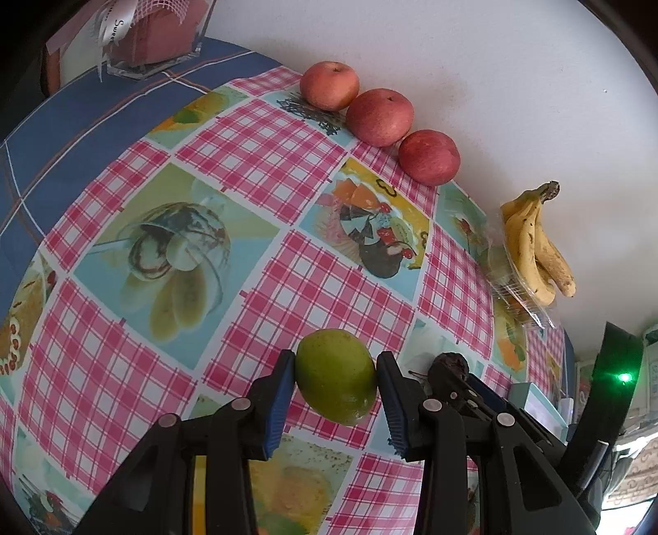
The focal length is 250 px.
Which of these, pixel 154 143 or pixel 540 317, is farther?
pixel 540 317

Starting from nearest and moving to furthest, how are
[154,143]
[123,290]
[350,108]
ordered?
[123,290]
[154,143]
[350,108]

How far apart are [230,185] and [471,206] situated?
339mm

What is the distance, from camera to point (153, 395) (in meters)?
0.110

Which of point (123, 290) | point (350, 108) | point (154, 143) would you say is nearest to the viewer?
point (123, 290)

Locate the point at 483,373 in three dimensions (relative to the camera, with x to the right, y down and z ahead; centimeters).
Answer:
(16.2, 9.0, 22.8)

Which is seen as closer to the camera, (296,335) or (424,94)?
(296,335)

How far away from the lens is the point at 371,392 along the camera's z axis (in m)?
0.108

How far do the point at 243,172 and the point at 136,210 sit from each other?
3.50 inches

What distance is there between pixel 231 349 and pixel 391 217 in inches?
7.09

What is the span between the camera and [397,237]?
0.737 ft

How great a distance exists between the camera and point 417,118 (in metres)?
0.283

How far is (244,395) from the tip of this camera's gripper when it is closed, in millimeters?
60

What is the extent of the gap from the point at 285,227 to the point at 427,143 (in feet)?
0.632

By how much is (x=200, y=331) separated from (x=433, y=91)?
0.376 meters

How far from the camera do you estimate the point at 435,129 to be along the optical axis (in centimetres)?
28.5

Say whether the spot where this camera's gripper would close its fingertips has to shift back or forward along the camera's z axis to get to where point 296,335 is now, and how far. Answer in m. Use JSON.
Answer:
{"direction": "forward", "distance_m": 0.030}

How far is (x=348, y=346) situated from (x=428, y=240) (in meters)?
0.182

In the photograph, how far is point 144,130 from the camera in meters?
0.147

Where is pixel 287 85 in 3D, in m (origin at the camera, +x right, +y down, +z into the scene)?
(-0.060, -0.265, 0.244)

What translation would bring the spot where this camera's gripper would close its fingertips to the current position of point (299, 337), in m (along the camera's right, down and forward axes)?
(-0.022, -0.004, 0.031)

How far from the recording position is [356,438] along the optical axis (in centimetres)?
15.6

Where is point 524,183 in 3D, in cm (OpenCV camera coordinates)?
(29.3, -16.3, 27.9)

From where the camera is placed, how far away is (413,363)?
0.640 ft

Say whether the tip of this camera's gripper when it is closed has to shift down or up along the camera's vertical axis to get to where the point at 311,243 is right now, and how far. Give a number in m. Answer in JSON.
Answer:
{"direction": "up", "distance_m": 0.069}

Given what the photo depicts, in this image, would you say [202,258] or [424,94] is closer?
[202,258]

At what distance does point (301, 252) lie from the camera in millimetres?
179
